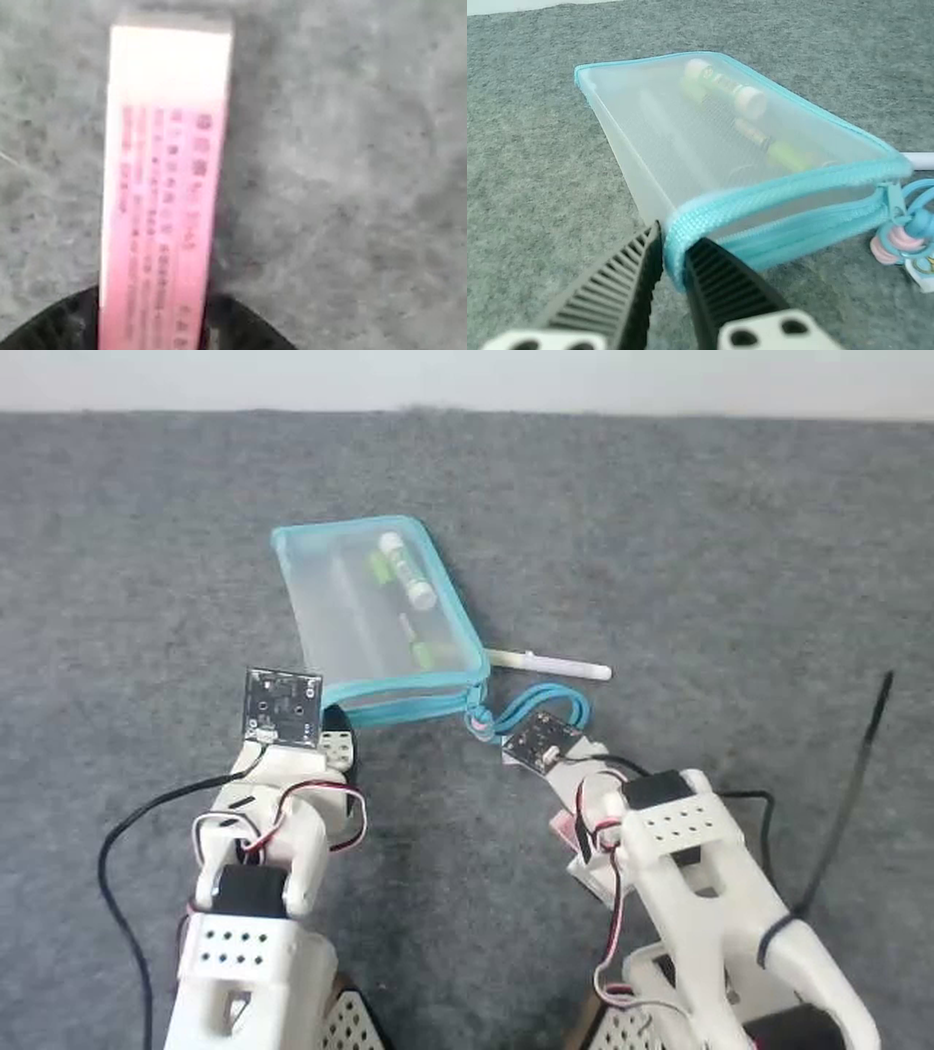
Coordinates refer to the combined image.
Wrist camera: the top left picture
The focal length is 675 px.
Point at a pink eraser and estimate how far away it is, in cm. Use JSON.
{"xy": [165, 173], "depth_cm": 9.7}
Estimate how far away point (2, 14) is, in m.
0.102
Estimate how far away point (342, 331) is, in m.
0.126
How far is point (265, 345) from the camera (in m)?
0.114
